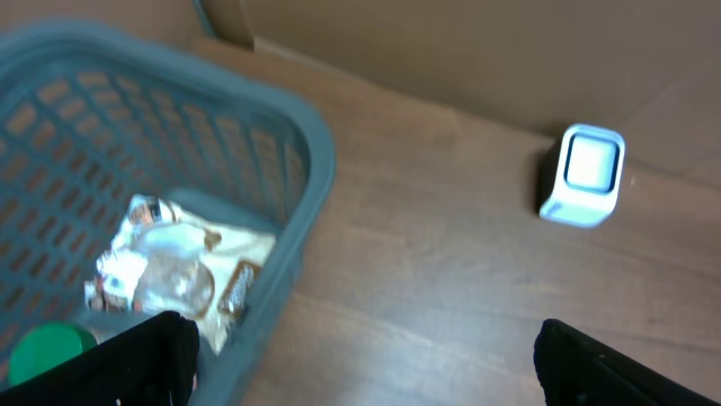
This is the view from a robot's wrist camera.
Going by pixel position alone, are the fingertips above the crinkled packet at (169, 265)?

no

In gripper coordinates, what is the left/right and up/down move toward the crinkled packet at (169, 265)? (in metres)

0.237 m to the left, 0.194 m down

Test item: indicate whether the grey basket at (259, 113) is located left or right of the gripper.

left

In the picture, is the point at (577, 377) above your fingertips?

no

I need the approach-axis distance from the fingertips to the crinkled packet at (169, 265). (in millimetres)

299 mm

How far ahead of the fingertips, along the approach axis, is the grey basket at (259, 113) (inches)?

8.7 in

